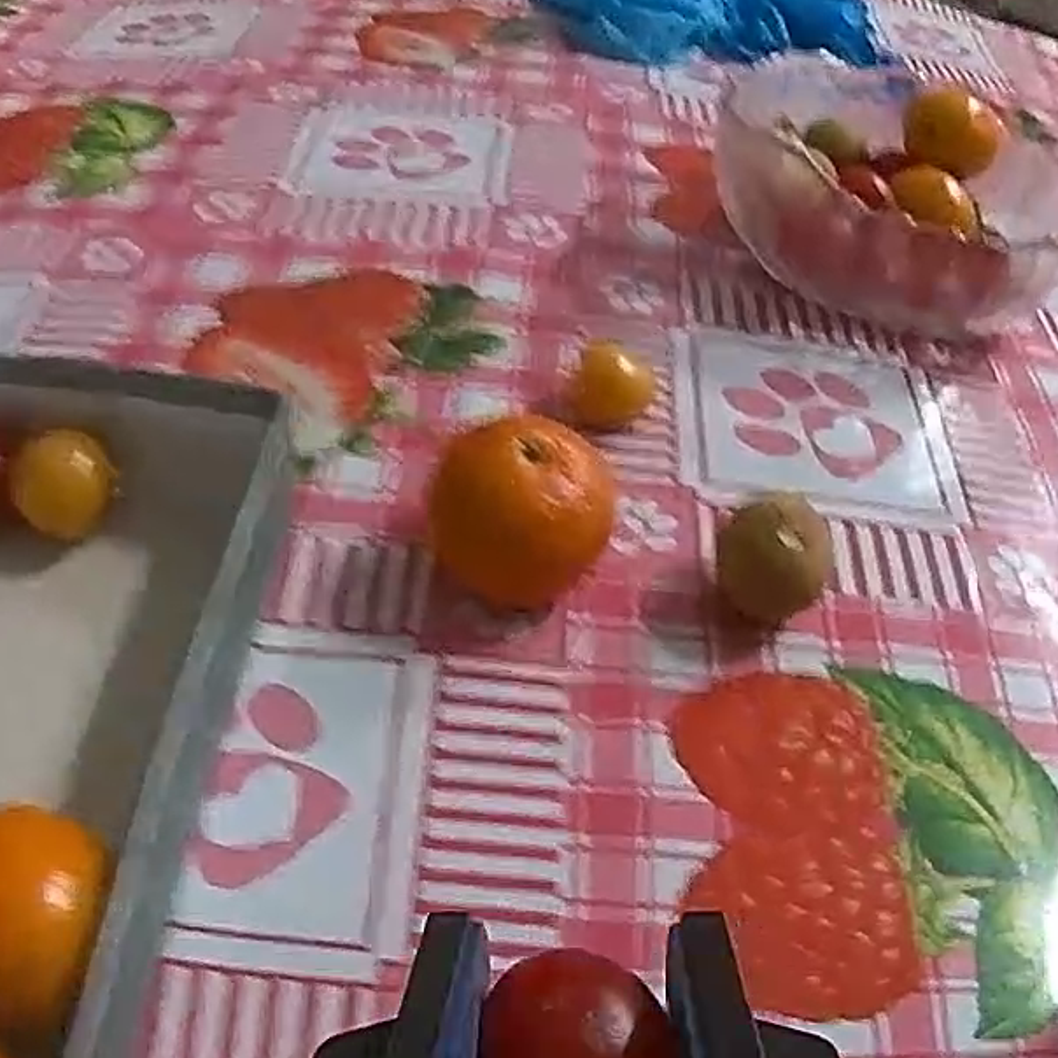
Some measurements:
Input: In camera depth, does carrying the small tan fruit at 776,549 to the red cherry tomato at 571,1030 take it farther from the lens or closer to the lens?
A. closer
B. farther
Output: A
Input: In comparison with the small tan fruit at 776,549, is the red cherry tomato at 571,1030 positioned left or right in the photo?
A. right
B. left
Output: B
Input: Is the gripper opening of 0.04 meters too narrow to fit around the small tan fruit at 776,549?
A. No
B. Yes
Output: A
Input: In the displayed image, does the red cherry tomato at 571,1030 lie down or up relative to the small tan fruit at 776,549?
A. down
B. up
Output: A
